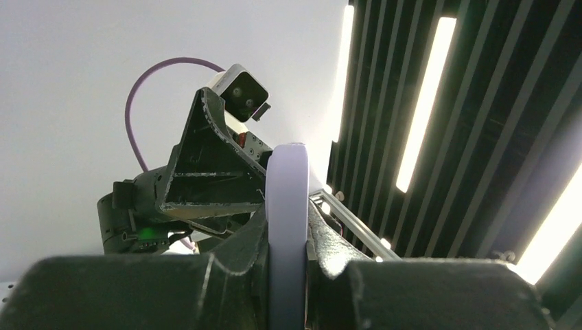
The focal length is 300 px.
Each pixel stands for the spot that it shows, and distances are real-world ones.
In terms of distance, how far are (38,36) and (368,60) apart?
2230 millimetres

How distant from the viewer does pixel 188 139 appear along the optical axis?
0.21 meters

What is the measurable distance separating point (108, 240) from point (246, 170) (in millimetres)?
218

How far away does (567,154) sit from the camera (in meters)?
1.36

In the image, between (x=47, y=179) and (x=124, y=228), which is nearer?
(x=124, y=228)

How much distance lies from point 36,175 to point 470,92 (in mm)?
1936

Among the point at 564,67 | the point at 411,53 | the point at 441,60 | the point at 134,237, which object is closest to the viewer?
the point at 134,237

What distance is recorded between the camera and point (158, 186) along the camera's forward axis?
0.906 feet

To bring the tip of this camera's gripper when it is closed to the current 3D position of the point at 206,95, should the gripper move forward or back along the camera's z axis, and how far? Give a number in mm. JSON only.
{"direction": "forward", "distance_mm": 70}

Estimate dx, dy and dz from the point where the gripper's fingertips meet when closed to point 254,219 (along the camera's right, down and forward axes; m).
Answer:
(-0.012, 0.000, -0.039)

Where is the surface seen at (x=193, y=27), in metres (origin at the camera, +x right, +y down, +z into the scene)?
(-0.206, -0.293, 0.613)

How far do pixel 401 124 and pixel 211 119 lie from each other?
87.13 inches

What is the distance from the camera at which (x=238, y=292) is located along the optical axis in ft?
0.17

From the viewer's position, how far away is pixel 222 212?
0.605 ft

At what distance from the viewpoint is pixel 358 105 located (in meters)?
2.58

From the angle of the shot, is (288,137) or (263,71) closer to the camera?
(263,71)

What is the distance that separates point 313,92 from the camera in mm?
820

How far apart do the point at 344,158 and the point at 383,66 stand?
3.190 feet

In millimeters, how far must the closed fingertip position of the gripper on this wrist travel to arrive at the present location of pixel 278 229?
58

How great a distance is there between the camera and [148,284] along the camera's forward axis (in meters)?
0.03

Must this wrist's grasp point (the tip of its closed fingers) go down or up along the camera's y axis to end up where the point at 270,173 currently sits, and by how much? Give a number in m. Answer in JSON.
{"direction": "up", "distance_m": 0.017}

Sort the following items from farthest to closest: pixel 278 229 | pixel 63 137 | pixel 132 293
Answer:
1. pixel 63 137
2. pixel 278 229
3. pixel 132 293

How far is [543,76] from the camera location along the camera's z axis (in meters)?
1.39

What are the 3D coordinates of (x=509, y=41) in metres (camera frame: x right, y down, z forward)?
(1.080, -0.628, 1.450)

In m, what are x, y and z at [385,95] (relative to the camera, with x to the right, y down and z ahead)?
(0.716, -0.556, 2.268)

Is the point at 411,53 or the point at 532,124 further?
the point at 411,53

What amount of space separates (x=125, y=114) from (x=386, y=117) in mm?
2075
